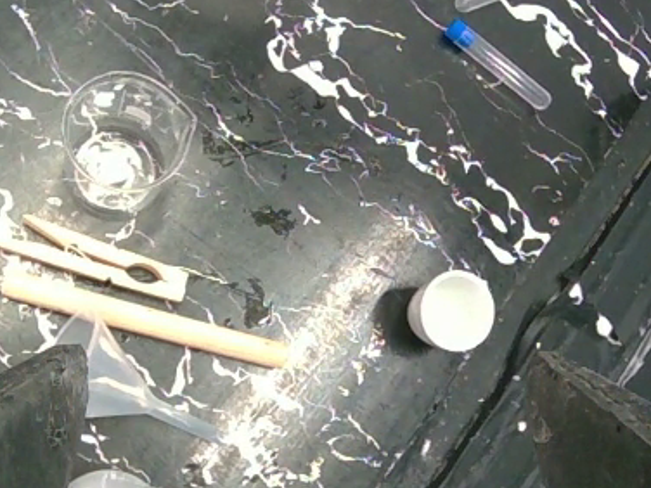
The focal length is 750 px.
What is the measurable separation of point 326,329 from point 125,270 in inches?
4.67

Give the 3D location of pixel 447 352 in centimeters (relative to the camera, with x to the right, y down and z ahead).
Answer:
(7.4, 6.6, 45.5)

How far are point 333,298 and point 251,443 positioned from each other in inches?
3.72

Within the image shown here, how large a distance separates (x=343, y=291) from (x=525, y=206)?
5.50 inches

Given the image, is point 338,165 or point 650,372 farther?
point 650,372

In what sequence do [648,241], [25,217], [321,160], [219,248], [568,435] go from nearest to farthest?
[568,435]
[25,217]
[219,248]
[321,160]
[648,241]

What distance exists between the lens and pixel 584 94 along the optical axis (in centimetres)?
52.0

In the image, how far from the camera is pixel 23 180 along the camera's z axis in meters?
0.390

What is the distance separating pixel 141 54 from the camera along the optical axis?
42.2cm

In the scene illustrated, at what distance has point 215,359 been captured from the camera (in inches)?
16.07

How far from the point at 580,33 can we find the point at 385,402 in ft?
0.962

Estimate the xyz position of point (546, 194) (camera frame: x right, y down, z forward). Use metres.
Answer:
(0.146, -0.032, 0.497)

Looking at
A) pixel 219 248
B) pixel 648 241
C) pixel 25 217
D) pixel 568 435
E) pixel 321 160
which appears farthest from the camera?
pixel 648 241

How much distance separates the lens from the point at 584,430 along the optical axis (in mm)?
120

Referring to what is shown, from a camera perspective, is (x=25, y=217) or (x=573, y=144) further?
(x=573, y=144)

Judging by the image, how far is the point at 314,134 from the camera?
44.9 centimetres

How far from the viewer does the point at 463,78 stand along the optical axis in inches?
19.28

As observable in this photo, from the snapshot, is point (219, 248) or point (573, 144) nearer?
point (219, 248)

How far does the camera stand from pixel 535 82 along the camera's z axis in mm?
508

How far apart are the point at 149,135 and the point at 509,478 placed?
0.297 metres

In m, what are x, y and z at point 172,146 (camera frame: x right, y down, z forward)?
(-0.085, -0.054, 0.420)

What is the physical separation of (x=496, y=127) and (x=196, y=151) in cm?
19.7

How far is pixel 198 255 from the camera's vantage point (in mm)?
414
